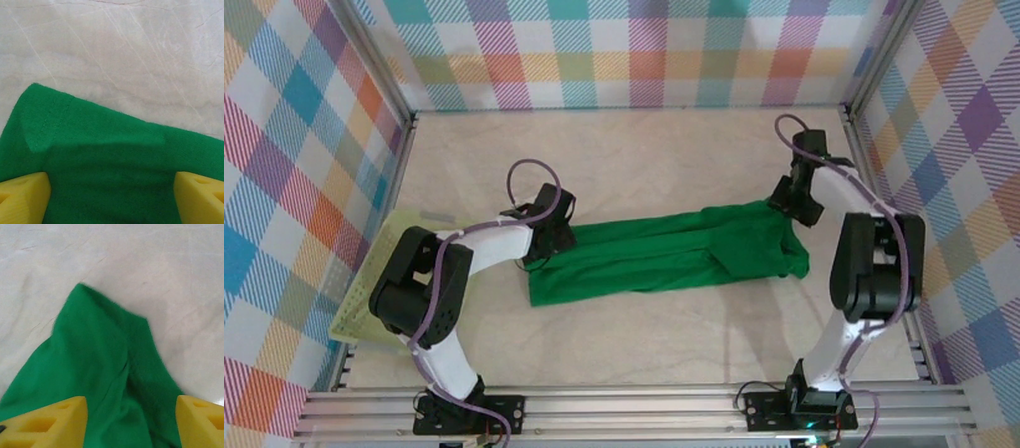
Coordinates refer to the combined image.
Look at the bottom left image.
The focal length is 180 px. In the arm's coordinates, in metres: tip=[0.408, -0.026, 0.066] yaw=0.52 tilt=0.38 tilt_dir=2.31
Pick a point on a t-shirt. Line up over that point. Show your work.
T-shirt: at (97, 359)
Going straight down, the gripper lands at: (135, 376)
Gap right in the image ≈ -0.029 m
Gap up in the image ≈ 0.013 m
Image right, in the arm's axes = (cos(yaw), sin(yaw)) = (cos(0.52), sin(0.52)) = (0.868, 0.497)
Image up, in the arm's axes = (-sin(yaw), cos(yaw)) = (-0.497, 0.868)
Move = gap right × image right + gap up × image up = -0.029 × (0.868, 0.497) + 0.013 × (-0.497, 0.868) = (-0.032, -0.003) m
Goal = tip + move = (0.408, -0.026) + (-0.032, -0.003) = (0.376, -0.029) m
Distance to move = √((-0.032)² + (-0.003)²) = 0.032 m
Already lined up (within 0.02 m)? 0.032 ≥ 0.02, so no
